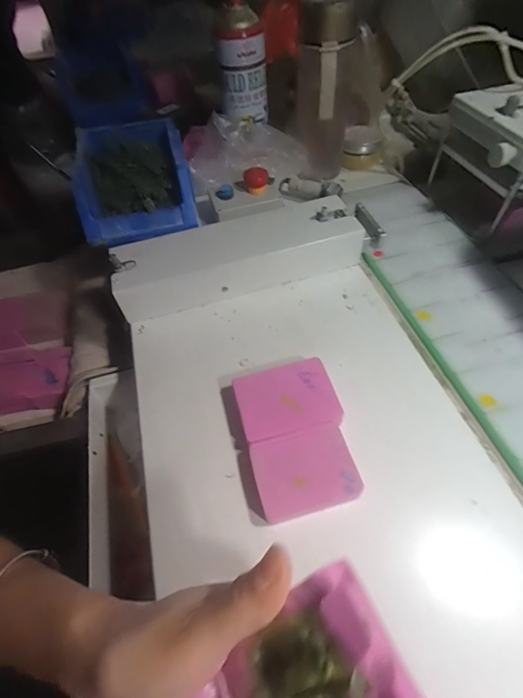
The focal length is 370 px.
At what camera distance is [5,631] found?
0.190 metres

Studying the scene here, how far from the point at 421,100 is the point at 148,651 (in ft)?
2.480

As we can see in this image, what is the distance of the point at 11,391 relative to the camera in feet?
1.386

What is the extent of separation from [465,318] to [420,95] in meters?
0.453

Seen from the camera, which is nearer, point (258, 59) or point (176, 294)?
point (176, 294)

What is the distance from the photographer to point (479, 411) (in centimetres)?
29.2

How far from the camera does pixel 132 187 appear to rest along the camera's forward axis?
41.7cm

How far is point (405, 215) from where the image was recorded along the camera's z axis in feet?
1.439

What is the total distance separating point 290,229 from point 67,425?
311 millimetres

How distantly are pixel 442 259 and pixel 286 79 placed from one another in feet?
1.264

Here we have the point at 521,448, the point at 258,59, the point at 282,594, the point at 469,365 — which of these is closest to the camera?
the point at 282,594

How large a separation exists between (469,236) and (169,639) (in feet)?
1.469

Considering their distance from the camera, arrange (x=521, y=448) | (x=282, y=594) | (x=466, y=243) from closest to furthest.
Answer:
(x=282, y=594) → (x=521, y=448) → (x=466, y=243)

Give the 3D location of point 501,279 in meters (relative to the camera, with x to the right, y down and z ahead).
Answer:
(0.242, -0.070, 0.370)

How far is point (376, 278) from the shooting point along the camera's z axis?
0.389m

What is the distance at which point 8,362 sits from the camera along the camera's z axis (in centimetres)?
45.4

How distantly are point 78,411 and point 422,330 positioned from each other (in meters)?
0.358

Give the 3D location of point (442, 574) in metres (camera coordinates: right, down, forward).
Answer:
(0.249, 0.310, 0.505)

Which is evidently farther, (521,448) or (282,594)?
(521,448)

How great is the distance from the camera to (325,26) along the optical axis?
392 mm

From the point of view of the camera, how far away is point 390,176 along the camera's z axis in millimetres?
518

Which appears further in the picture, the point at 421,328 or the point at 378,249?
the point at 378,249

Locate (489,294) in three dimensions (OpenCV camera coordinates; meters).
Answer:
(0.222, -0.053, 0.358)
